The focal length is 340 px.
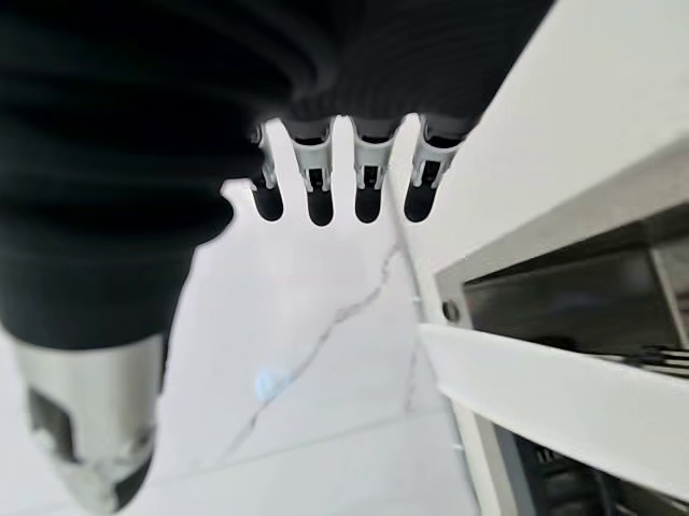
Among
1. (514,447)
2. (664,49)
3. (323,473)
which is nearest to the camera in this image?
(664,49)

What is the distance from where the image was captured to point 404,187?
49.5 cm

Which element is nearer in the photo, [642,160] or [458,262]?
[642,160]

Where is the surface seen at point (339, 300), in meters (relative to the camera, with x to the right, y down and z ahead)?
(0.016, 0.036, 0.489)

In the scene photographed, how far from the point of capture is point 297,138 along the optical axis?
13.6cm

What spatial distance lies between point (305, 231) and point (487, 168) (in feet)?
0.842

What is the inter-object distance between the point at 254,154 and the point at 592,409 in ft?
0.406

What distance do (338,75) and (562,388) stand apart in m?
0.120

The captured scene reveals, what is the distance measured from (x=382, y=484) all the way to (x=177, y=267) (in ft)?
1.587

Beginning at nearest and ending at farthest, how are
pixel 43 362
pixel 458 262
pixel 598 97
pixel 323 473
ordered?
pixel 43 362
pixel 598 97
pixel 458 262
pixel 323 473

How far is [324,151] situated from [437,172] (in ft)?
0.160

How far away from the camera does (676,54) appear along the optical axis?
17.2 cm

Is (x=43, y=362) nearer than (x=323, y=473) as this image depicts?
Yes

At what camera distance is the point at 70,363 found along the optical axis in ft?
0.211

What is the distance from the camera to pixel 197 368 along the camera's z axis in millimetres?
458

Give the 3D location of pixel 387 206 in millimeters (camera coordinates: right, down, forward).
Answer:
(89, -105, 517)

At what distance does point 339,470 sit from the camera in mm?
450

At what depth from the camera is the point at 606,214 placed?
175 mm

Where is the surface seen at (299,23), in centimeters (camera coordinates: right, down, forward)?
(-0.5, -4.1, 5.5)

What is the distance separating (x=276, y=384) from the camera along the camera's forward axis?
0.463 meters

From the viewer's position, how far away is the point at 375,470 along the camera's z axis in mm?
453

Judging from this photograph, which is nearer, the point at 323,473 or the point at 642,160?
the point at 642,160

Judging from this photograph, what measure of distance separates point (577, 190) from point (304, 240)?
1.096 ft
